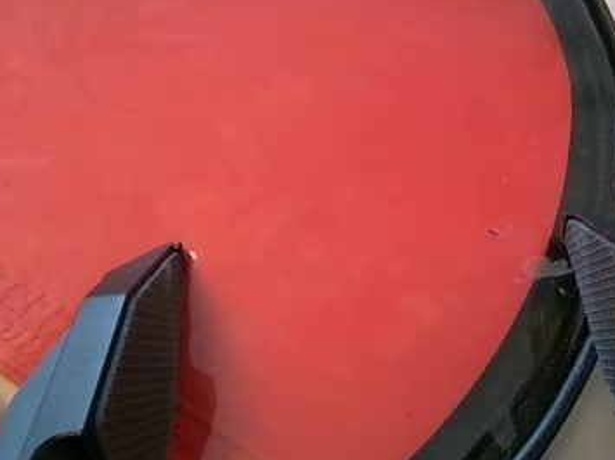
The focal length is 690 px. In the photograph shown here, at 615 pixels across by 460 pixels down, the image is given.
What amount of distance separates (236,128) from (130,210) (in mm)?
27

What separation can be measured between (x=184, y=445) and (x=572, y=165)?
94 millimetres

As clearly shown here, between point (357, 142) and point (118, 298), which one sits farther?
point (357, 142)

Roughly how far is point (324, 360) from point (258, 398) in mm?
13

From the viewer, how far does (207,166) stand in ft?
0.459

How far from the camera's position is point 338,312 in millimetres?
129

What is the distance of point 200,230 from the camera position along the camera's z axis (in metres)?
0.135

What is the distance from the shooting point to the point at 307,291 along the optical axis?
0.428 ft

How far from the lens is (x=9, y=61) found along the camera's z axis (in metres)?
0.147

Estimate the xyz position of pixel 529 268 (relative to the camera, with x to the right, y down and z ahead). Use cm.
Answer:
(4.4, 0.8, 13.1)

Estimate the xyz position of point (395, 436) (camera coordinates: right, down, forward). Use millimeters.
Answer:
(16, 37, 121)

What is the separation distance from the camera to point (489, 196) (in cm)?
13.6

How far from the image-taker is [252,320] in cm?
12.9

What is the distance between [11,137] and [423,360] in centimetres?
9.3

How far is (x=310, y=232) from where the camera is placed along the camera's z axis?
134 mm

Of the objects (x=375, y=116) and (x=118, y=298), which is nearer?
(x=118, y=298)

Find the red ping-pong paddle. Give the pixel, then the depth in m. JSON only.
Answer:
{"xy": [234, 146], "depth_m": 0.141}
